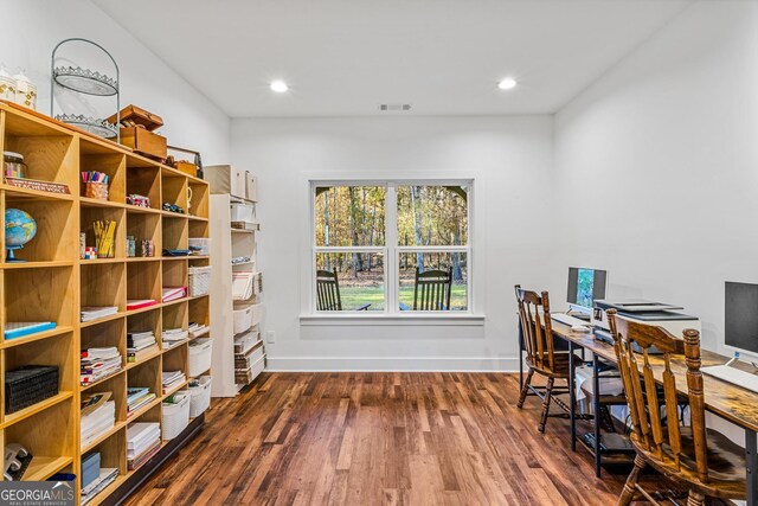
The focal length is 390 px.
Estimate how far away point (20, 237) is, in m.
1.549
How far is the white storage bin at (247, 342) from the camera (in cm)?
380.6
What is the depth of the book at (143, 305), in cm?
227.8
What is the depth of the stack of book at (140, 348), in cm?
226.4
